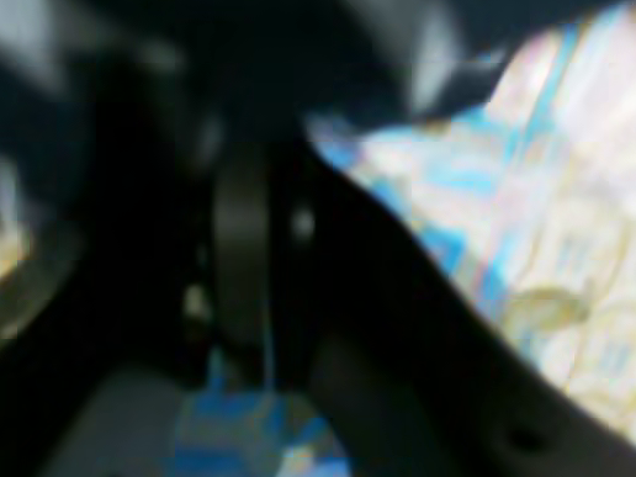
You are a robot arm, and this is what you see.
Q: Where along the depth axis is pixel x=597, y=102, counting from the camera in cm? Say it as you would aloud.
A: Seventeen centimetres.
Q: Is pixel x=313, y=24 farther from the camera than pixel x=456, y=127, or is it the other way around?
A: Pixel x=456, y=127.
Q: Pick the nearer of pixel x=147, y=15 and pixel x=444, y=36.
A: Pixel x=147, y=15.
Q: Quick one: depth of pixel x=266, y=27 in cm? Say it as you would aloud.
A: Thirteen centimetres.
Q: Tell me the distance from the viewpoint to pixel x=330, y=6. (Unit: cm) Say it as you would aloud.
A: Thirteen centimetres.
